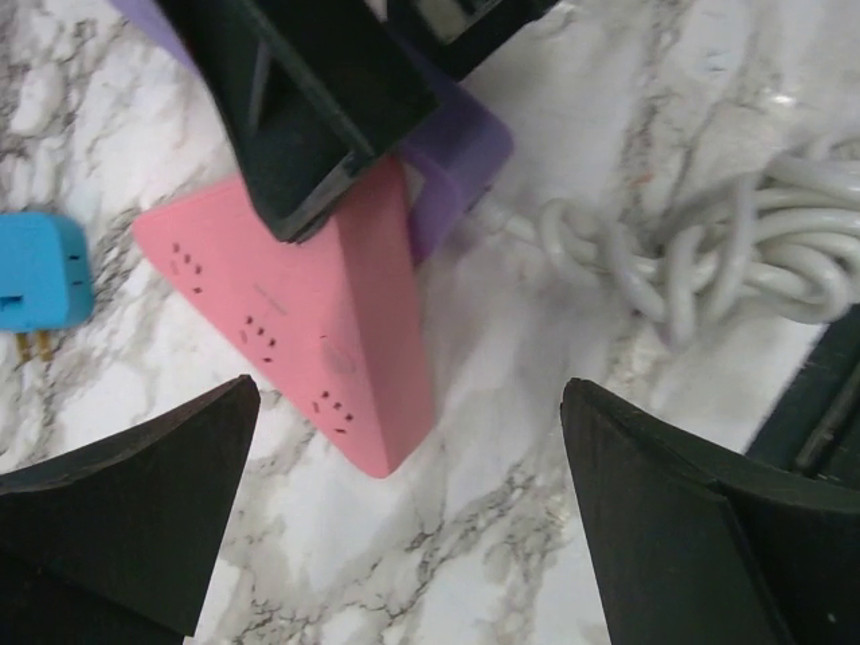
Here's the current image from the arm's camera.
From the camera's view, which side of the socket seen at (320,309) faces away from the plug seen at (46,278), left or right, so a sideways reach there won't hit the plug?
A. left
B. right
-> B. right
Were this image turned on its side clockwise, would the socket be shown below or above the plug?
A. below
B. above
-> A. below
